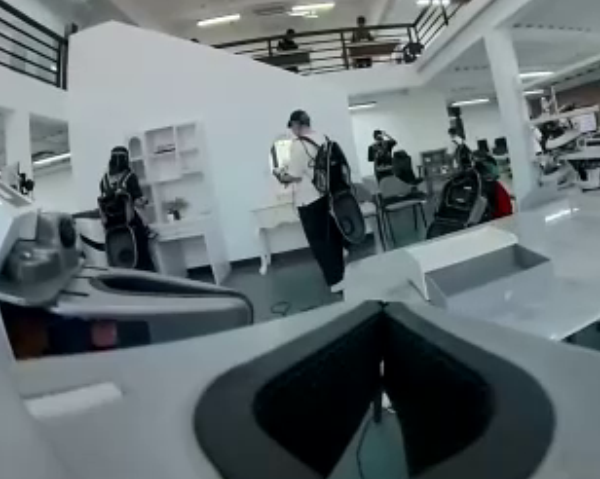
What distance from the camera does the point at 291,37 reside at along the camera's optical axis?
4.520 meters

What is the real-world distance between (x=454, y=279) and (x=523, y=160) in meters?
2.968

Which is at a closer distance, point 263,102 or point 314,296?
point 314,296

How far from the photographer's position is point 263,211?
368.8cm

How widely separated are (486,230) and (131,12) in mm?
7460

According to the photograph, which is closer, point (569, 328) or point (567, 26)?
point (569, 328)

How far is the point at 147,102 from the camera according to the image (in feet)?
11.110

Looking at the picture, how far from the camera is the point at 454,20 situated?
279.7 cm

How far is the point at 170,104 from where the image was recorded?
3412 mm

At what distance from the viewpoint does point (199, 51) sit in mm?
3264

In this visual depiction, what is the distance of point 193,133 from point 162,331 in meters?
3.781

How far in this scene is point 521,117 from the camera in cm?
235.8

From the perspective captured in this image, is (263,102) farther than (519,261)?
Yes

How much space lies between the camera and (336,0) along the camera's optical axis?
18.104 ft

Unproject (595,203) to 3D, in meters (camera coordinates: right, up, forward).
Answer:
(1.051, 0.065, 0.728)

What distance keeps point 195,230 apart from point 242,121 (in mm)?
1400

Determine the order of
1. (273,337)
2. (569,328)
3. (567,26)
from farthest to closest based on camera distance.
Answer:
1. (567,26)
2. (569,328)
3. (273,337)

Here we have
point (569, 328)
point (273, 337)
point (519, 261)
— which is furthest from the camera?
point (519, 261)

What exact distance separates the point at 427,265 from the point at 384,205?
9.616 feet

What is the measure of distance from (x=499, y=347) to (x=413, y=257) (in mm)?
611

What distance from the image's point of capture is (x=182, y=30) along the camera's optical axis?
621.6 centimetres

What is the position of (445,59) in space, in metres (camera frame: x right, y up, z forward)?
(2.085, 2.666, 3.454)

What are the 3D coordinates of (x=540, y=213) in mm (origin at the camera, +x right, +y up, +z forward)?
(864, 52, 847)
